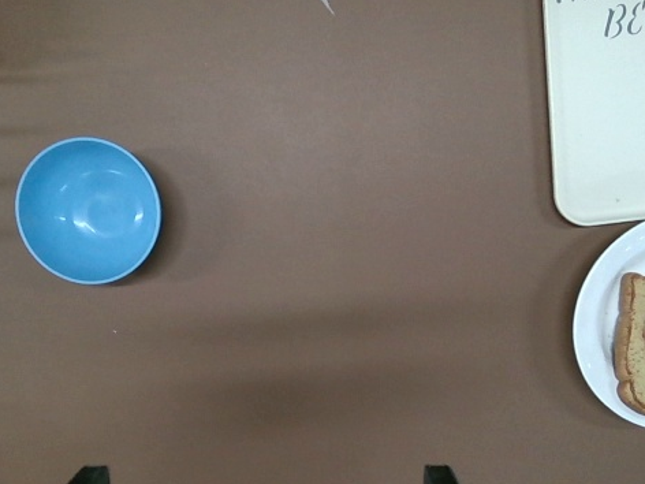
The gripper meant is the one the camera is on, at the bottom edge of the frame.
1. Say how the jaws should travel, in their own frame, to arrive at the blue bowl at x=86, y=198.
8.0 in left; 4.2 in up; 14.4 in forward
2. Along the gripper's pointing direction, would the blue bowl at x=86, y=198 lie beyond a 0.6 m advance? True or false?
false
